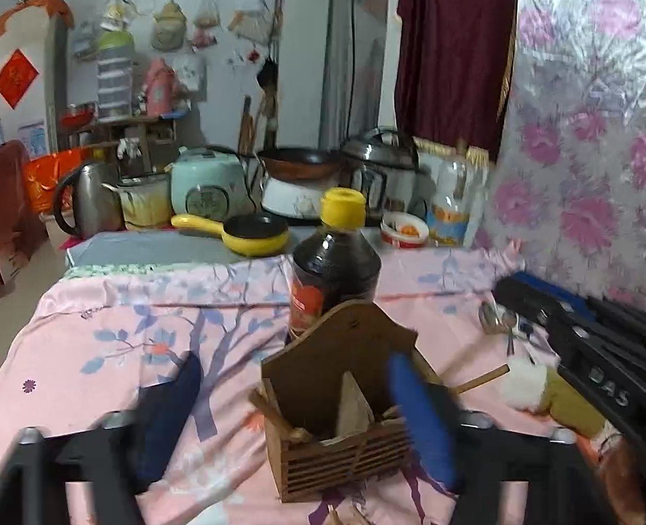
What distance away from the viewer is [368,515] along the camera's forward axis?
0.249 meters

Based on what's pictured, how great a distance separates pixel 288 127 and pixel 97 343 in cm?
202.3

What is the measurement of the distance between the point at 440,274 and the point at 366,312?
0.476 metres

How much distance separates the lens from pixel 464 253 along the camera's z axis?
2.363 ft

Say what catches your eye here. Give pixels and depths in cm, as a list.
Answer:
- wooden utensil holder (339, 446): 22.6 cm
- yellow pan (255, 238): 67.3 cm
- white-and-olive cloth (539, 388): 34.5 cm
- pink tablecloth (97, 335): 40.6 cm
- dark sauce bottle (334, 272): 24.9 cm

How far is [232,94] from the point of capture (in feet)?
6.687

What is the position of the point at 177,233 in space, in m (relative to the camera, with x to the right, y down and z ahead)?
(-0.360, -0.073, 0.745)

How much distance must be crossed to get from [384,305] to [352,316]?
1.078ft

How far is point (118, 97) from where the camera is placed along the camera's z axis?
1500 millimetres

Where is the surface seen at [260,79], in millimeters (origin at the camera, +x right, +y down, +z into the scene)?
(-416, -1295, 1995)

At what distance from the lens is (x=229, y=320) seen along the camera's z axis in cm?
48.8

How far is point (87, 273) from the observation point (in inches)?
20.97

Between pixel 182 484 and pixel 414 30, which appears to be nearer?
pixel 182 484

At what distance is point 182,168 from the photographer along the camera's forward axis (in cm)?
78.0

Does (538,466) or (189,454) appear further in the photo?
(189,454)

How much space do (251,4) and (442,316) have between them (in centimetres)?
232.8

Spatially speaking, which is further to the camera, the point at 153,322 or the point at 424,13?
the point at 424,13

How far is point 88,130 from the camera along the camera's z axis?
150.4 centimetres
